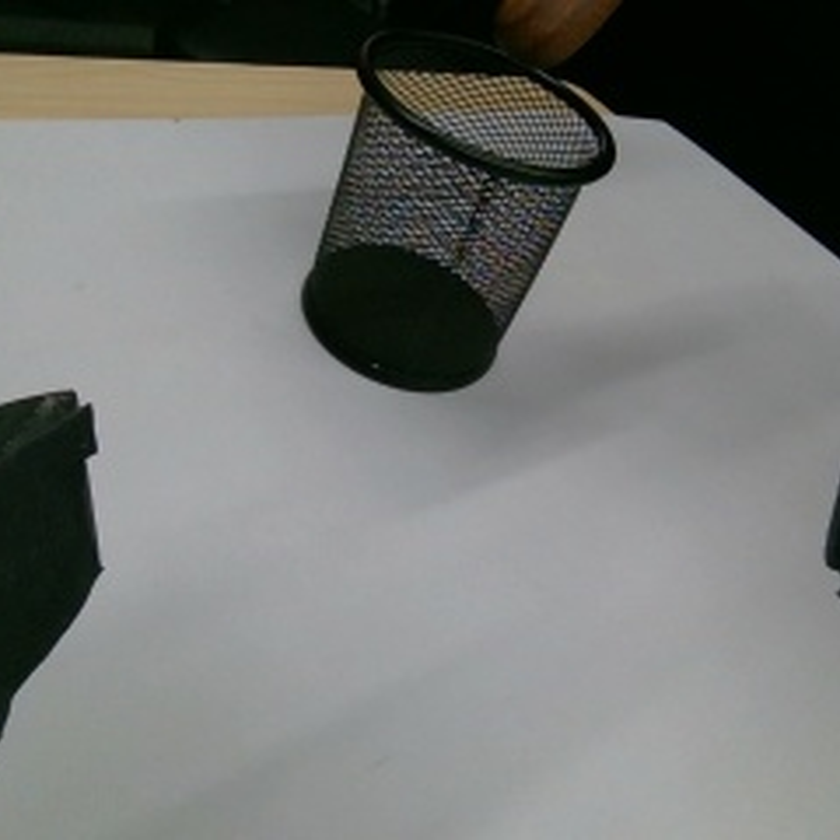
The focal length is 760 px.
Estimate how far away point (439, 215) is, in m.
0.233
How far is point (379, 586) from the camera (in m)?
0.224
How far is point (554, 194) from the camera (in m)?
0.233
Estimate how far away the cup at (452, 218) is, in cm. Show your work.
Real size ≈ 7.4 cm
Endpoints: (338, 190), (552, 243)
Size in pixels = √((552 − 338)² + (243 − 190)²) = 220 px
Distance from the camera = focal length × real size ÷ size in pixels = 760 × 7.4 ÷ 220 = 25.6 cm
